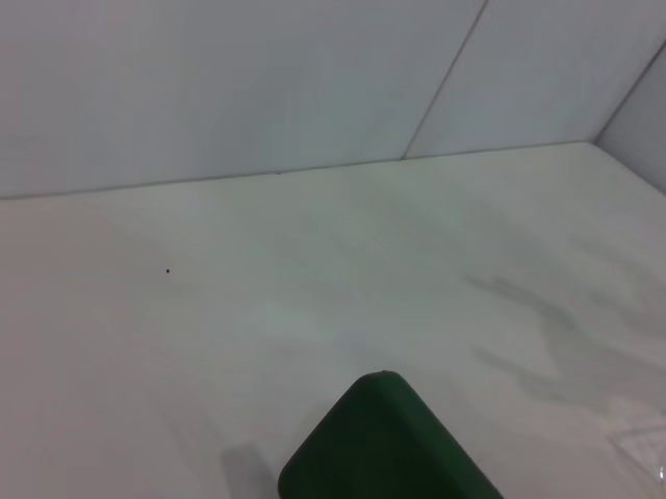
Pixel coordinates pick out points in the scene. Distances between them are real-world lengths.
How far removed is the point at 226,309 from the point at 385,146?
237 millimetres

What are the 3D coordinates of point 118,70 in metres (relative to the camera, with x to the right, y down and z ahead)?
(-0.103, -0.090, 0.316)

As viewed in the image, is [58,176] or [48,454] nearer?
[48,454]

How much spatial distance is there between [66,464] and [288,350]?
12.0 centimetres

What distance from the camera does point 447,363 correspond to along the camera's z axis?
0.37 metres

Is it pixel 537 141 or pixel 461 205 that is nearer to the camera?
pixel 461 205

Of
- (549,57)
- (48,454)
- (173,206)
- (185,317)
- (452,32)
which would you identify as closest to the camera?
(48,454)

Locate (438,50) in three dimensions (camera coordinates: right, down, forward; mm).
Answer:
(82, -148, 466)

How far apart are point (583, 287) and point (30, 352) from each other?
399 mm

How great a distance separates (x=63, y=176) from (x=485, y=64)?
1.118 ft

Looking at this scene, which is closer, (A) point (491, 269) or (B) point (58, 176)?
(B) point (58, 176)

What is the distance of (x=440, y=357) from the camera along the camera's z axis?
0.37 meters

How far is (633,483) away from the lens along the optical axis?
1.144 feet

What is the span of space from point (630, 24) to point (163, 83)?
0.51m

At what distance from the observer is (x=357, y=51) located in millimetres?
412

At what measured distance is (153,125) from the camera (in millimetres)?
354

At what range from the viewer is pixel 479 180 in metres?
0.58

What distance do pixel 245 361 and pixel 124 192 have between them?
134 mm

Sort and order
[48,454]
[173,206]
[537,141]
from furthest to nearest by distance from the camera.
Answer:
[537,141]
[173,206]
[48,454]

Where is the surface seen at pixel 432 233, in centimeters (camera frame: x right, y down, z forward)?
(7.9, -1.4, 47.3)

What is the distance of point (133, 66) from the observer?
0.32 m

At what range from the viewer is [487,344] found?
0.40 m

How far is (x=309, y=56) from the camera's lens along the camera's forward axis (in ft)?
1.27
